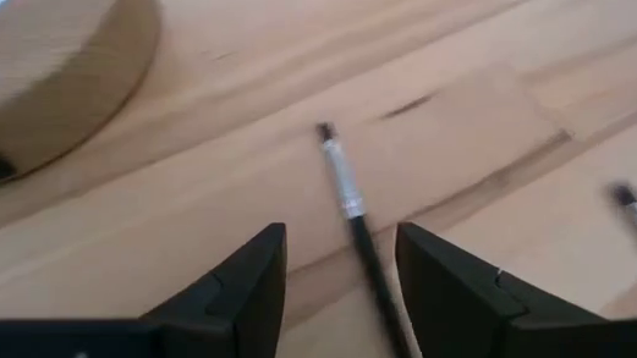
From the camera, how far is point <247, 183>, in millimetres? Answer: 137 millimetres or so.
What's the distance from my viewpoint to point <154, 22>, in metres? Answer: 0.152 metres from the camera.
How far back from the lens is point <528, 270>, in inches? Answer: It's roughly 5.2 inches from the lens.
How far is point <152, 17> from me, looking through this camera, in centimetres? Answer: Roughly 15.0 centimetres from the viewpoint.
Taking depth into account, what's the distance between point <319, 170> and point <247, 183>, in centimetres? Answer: I get 2.6 centimetres.
